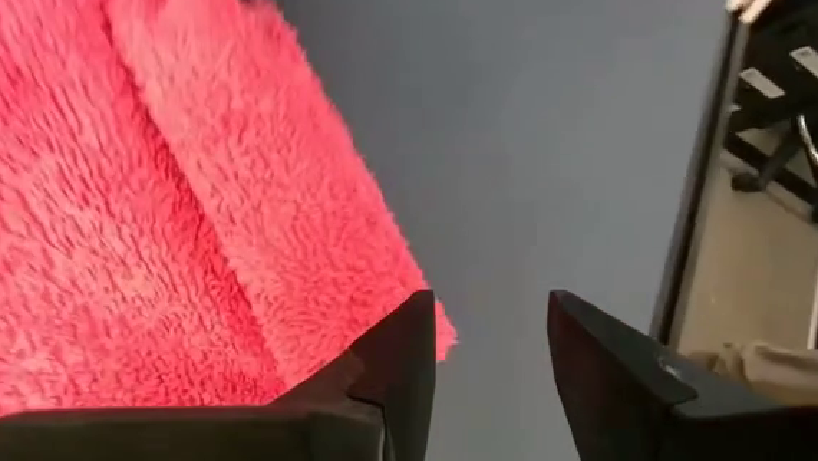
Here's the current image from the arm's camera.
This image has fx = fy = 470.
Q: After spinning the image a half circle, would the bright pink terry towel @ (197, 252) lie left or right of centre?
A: Right
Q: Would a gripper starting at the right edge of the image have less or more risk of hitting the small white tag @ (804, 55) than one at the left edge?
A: More
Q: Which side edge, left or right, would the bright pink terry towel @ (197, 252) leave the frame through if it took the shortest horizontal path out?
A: Left
